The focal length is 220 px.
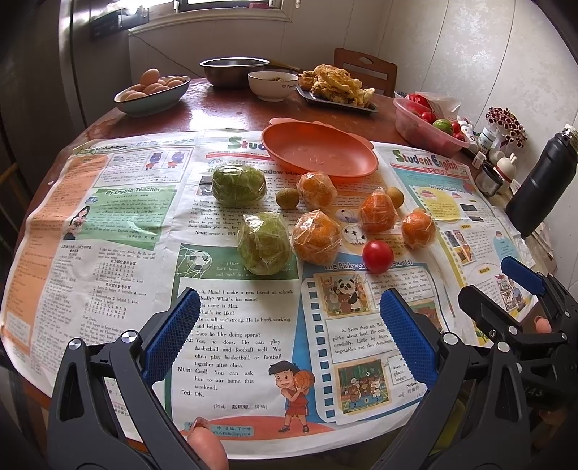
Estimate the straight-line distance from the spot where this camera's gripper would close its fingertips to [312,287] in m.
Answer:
0.052

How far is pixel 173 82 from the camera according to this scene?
0.358m

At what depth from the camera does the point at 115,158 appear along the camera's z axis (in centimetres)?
24.9

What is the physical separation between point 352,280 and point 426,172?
29.4cm

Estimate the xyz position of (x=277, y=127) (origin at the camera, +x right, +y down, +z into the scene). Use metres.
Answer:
(-0.016, -0.150, 0.296)

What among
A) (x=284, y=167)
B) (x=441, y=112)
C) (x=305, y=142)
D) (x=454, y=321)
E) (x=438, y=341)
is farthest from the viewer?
(x=441, y=112)

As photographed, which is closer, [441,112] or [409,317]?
[409,317]

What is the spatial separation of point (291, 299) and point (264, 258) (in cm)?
4.2

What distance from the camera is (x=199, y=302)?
0.106m

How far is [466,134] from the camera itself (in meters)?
0.459

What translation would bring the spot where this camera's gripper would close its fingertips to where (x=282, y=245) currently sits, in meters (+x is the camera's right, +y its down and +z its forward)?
(-0.004, -0.025, 0.029)

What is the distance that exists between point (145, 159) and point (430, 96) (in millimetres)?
663

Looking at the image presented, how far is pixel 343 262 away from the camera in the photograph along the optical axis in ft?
0.649

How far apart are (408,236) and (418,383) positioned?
0.144m

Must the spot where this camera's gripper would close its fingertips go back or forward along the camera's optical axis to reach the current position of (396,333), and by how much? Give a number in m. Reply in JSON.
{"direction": "back", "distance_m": 0.043}

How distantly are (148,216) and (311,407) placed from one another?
0.741 feet

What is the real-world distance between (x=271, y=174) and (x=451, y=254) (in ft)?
0.812

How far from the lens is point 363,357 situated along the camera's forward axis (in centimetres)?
14.3

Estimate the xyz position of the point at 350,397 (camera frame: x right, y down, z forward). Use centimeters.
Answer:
(4.4, 11.8, 12.2)

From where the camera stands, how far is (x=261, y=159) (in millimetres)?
278

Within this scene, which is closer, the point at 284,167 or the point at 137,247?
the point at 137,247

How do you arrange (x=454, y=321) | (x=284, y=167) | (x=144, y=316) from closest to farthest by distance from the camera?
(x=144, y=316)
(x=454, y=321)
(x=284, y=167)

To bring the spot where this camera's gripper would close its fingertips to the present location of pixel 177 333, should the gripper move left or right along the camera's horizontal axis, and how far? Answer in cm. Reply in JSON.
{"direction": "left", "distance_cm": 4.7}

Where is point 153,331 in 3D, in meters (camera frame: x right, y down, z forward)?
(-0.051, 0.038, 0.067)

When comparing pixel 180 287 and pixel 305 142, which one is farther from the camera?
pixel 305 142

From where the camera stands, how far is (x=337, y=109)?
46.3 cm

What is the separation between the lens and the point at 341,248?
0.208m
